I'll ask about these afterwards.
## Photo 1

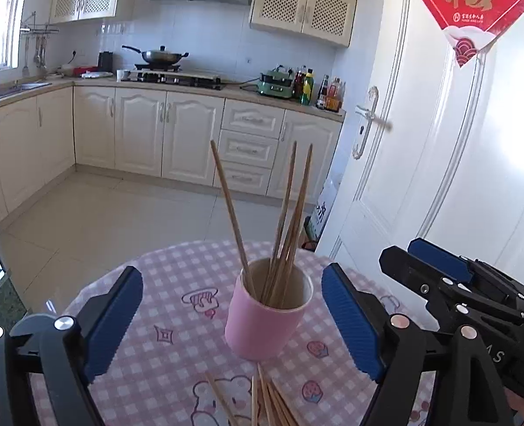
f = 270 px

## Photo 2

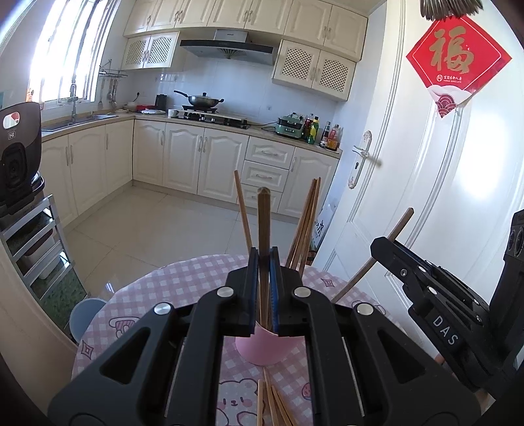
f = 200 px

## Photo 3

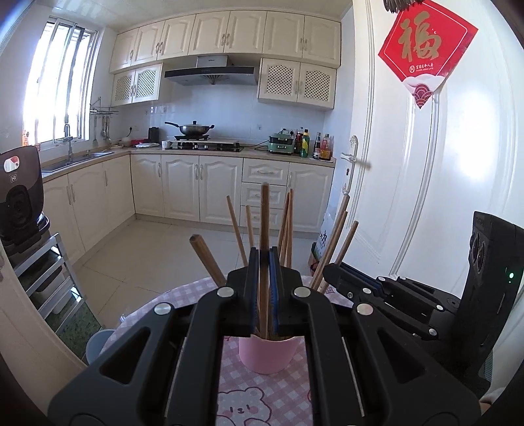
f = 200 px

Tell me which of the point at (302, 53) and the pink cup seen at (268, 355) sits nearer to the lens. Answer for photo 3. the pink cup seen at (268, 355)
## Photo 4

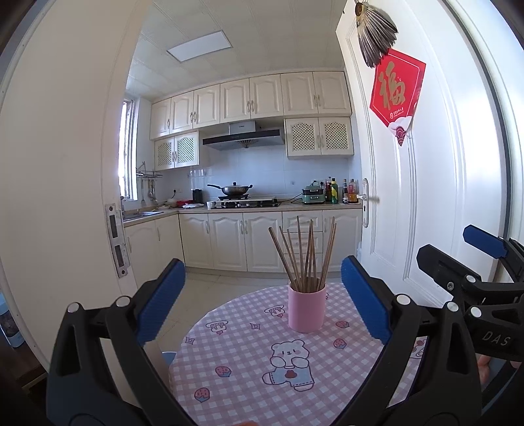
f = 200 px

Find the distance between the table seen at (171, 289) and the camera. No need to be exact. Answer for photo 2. 0.3 m
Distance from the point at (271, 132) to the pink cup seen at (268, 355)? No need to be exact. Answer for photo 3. 2.2 m
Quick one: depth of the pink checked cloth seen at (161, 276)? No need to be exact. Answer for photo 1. 0.4 m
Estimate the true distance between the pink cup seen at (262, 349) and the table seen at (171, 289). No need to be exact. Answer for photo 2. 0.2 m
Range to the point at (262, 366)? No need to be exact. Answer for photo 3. 0.2 m
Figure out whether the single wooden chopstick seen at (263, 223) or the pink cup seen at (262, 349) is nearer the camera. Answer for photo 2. the single wooden chopstick
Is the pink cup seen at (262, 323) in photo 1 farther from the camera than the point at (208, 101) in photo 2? no
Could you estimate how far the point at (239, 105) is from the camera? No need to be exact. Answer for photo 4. 2.1 m
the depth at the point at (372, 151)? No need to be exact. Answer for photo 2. 0.7 m
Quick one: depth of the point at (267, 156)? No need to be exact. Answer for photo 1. 1.8 m
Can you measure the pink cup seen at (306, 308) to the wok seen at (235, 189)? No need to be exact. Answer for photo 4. 2.0 m
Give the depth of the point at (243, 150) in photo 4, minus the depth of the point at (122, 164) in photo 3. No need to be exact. 0.9 m
